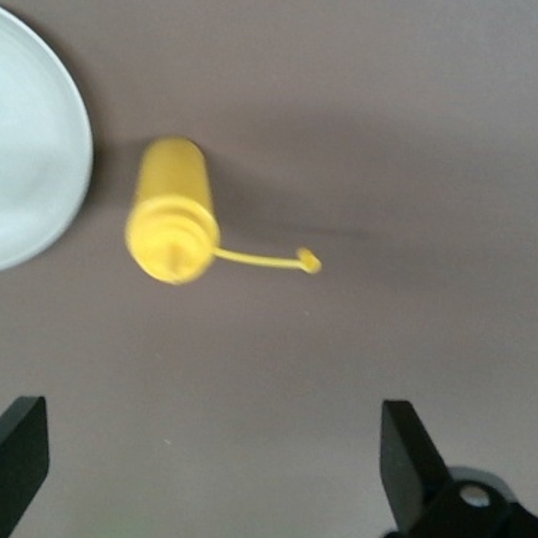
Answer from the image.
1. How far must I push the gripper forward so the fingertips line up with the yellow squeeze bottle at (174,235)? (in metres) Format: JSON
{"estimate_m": 0.131}
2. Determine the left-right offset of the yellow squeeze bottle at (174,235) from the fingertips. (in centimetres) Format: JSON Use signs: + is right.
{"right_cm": -3.1}
